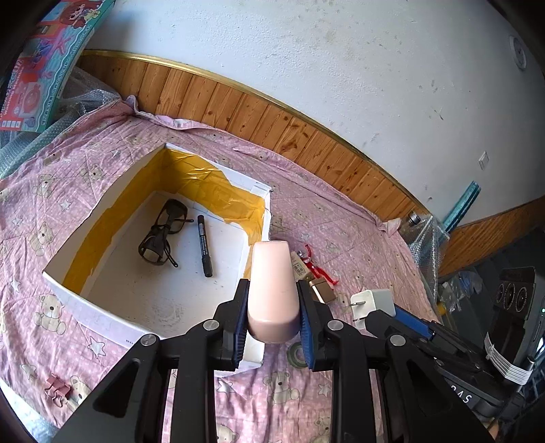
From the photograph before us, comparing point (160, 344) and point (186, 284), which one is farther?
point (186, 284)

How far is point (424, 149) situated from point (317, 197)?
54.5 cm

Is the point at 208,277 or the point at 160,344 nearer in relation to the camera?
the point at 160,344

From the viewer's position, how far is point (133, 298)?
23.8 centimetres

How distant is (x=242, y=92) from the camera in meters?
0.560

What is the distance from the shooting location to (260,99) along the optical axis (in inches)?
22.78

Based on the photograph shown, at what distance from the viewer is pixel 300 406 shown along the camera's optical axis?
234 millimetres

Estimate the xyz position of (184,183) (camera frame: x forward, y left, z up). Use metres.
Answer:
(0.378, 0.173, 0.093)

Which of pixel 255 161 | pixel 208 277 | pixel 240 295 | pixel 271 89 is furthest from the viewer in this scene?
pixel 255 161

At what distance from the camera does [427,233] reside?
89.4cm

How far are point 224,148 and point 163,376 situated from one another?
2.249ft

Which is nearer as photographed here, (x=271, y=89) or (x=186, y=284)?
(x=186, y=284)

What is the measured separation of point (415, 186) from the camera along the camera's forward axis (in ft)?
2.654

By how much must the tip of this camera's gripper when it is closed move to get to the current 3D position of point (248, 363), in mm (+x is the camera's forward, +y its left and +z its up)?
(23, 21, -79)

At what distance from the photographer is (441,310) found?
3.969 feet

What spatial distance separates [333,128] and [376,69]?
288 millimetres

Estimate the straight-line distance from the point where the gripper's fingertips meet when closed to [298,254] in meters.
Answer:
0.357

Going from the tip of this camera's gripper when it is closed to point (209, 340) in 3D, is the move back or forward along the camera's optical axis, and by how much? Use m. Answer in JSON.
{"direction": "back", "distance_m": 0.059}

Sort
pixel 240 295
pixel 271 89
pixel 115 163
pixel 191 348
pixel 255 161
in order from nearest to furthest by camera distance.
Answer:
pixel 191 348 < pixel 240 295 < pixel 115 163 < pixel 271 89 < pixel 255 161

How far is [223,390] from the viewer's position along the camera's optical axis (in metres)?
0.213

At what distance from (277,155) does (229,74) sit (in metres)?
0.337

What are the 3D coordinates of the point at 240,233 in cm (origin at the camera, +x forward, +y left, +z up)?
(44.0, 6.6, -0.6)

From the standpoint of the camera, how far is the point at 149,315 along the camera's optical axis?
0.237 meters

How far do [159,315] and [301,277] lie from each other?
0.269 metres

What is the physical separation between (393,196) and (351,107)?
18.24 inches

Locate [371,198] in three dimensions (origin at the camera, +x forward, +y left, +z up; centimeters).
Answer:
(85.3, -43.9, 14.4)

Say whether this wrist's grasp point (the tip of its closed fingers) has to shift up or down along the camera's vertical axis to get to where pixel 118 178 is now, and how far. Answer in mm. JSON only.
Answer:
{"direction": "up", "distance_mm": 104}
